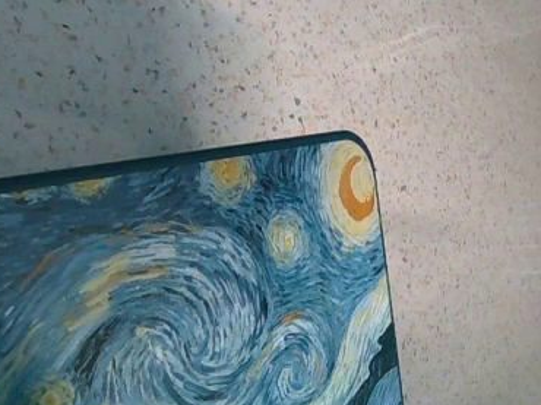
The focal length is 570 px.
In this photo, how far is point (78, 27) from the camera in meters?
0.192

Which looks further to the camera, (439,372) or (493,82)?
(493,82)

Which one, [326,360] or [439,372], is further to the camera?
[439,372]

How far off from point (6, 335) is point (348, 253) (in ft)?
0.328

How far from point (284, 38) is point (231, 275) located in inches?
6.62

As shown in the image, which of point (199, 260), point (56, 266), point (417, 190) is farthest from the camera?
point (417, 190)

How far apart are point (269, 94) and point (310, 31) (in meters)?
0.049

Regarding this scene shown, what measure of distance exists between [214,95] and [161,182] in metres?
0.123

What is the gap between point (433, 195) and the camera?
38.2cm

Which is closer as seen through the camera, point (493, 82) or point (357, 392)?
point (357, 392)

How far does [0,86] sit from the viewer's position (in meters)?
0.173

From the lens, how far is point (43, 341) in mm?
99

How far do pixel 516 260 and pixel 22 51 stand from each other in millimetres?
453

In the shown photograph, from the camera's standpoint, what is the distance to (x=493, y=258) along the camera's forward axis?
460 millimetres

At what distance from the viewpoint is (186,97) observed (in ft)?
0.737

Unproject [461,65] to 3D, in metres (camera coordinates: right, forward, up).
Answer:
(0.145, 0.427, 0.104)

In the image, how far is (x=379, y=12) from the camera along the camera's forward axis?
1.115 feet

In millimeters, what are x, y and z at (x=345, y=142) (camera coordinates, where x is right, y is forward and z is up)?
(23, 171, 18)

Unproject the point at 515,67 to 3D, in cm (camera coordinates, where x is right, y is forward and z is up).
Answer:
(23.0, 52.6, 12.7)

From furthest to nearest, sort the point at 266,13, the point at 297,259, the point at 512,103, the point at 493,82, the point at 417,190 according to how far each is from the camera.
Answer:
1. the point at 512,103
2. the point at 493,82
3. the point at 417,190
4. the point at 266,13
5. the point at 297,259

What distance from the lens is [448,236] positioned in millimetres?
395

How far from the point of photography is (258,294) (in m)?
0.139

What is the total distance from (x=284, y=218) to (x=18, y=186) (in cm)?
6.8
